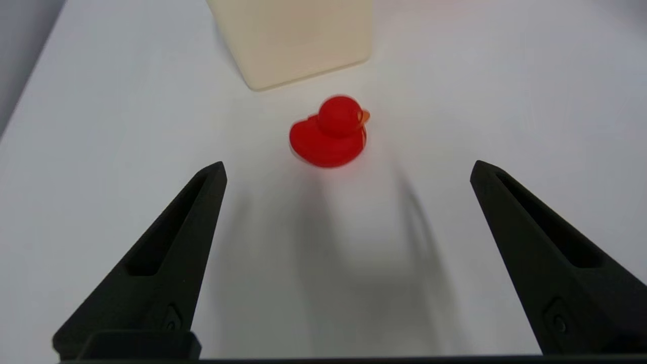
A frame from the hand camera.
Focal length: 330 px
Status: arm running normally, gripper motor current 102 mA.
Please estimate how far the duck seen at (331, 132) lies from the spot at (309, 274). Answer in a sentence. My estimate is 8.9 cm.
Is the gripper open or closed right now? The gripper is open.
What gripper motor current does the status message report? 102 mA
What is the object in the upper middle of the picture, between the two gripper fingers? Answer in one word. Duck
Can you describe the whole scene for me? A small red toy duck with an orange beak sits on a smooth white surface. Behind it is part of a cream-colored object with rounded corners, cut off by the top of the picture. Two black gripper fingers reach in from the left and right sides.
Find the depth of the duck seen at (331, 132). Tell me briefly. 21.0 cm or so.
